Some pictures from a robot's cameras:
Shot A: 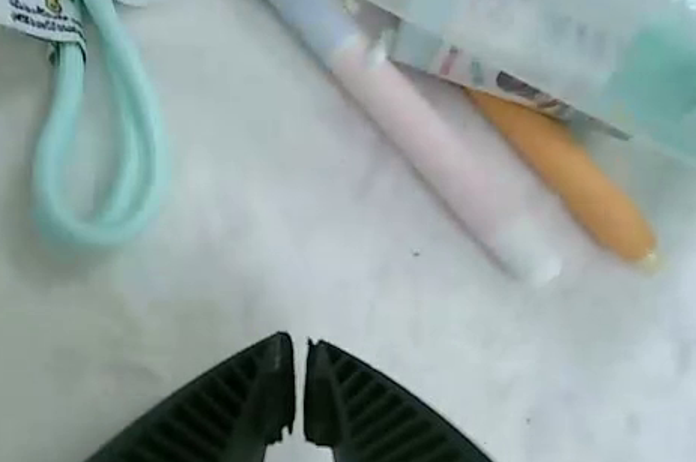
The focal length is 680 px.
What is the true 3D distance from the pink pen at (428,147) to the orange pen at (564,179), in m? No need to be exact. 0.03 m
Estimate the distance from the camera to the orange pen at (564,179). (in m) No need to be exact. 0.16 m
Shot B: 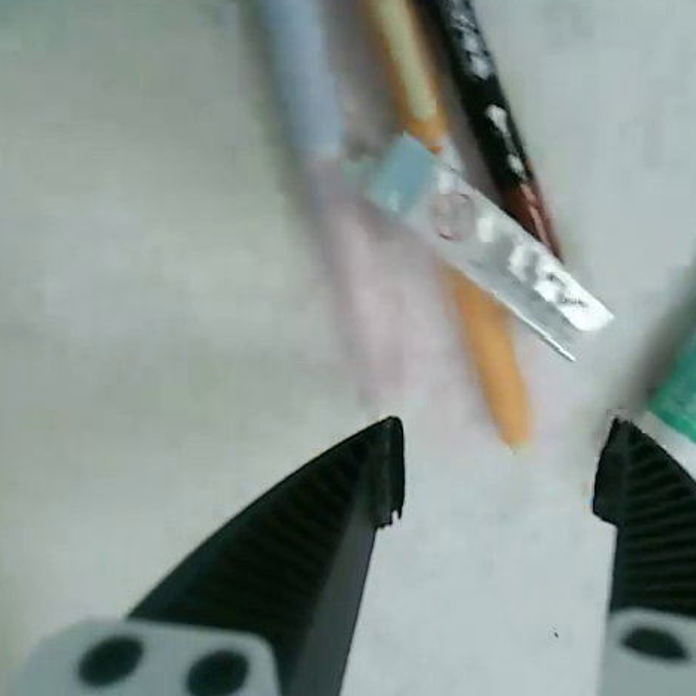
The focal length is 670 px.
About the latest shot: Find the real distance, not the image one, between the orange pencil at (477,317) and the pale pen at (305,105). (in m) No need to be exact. 0.06 m
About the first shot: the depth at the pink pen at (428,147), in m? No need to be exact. 0.16 m
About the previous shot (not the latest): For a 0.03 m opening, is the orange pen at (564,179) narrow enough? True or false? True
